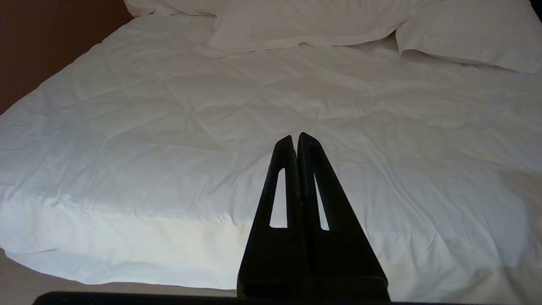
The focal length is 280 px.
**Question:** For this image, is pixel [23, 162] less than 0.3 m away from the camera?
**Answer:** nope

**Question:** How far does the camera sit from pixel [520, 56]? A rough figure will do. Answer in a sentence.
**Answer:** Its depth is about 0.78 m.

**Question:** Pixel [197, 223] closer than 0.9 m to the lens?
**Answer:** yep

**Question:** What depth does the camera see pixel [47, 144] at? A rough figure will do. Tell me briefly.
**Answer:** Somewhere near 0.61 m.

**Question:** Give me the depth of pixel [57, 201]. A rough figure will do. Tell me briefly.
**Answer:** 0.54 m.

**Question:** In this picture, how far from the camera is pixel [142, 21]? A rough figure will do. Tell me briefly.
**Answer:** Estimated at 1.13 m.

